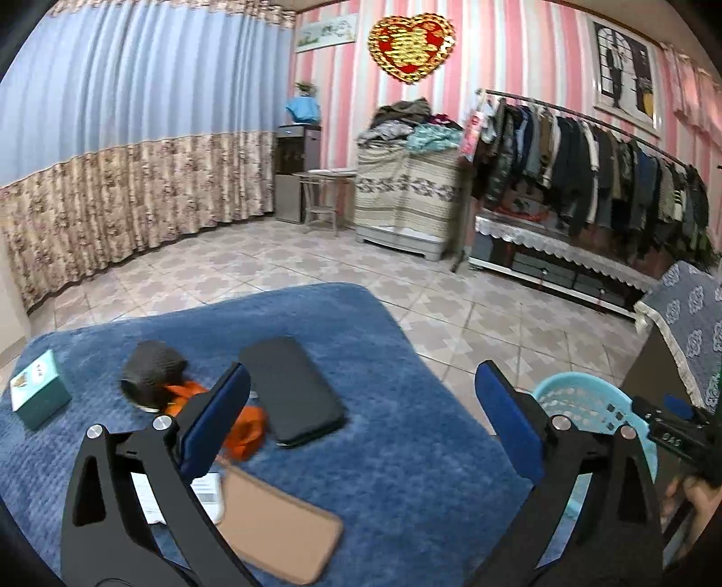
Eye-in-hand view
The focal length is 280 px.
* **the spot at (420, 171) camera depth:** 70.4in
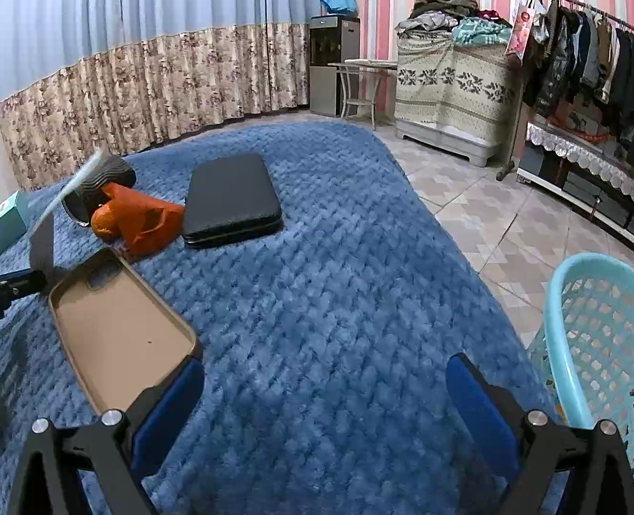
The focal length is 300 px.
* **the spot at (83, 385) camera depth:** 4.4in
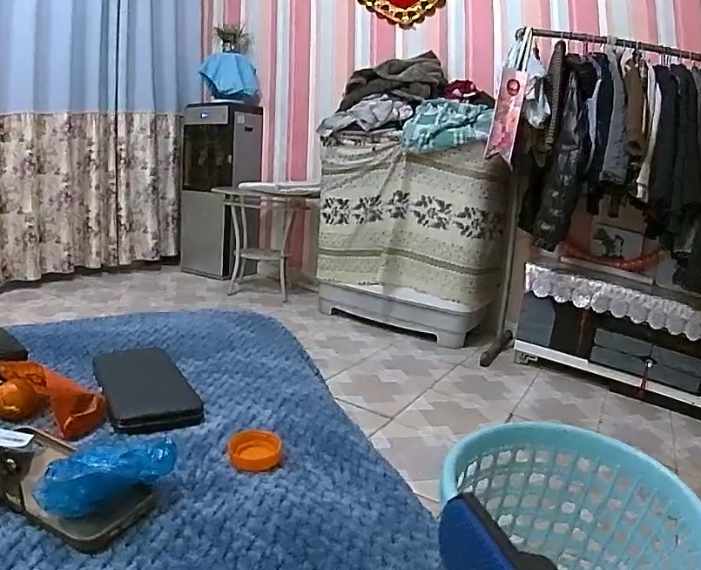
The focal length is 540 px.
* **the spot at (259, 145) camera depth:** 119.6in
